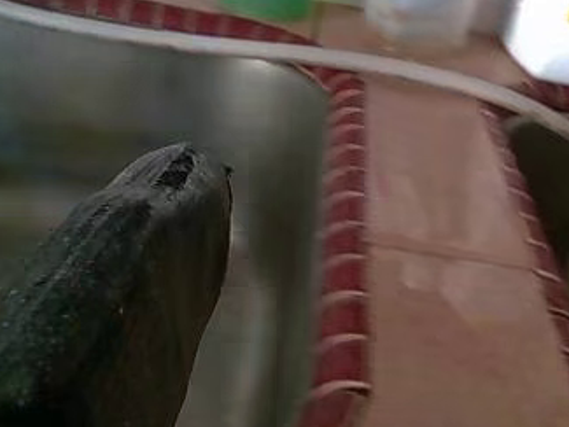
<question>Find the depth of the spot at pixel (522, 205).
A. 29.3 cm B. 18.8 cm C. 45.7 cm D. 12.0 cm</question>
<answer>A. 29.3 cm</answer>
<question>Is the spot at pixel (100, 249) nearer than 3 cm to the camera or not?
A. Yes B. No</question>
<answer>B. No</answer>
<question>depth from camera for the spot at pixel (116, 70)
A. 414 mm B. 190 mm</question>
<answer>A. 414 mm</answer>
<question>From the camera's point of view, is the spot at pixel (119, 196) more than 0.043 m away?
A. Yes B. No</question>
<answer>A. Yes</answer>
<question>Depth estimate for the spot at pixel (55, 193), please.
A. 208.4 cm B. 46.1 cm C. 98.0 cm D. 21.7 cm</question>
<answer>B. 46.1 cm</answer>
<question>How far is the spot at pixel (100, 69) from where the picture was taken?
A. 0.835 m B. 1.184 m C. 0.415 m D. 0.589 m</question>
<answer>C. 0.415 m</answer>
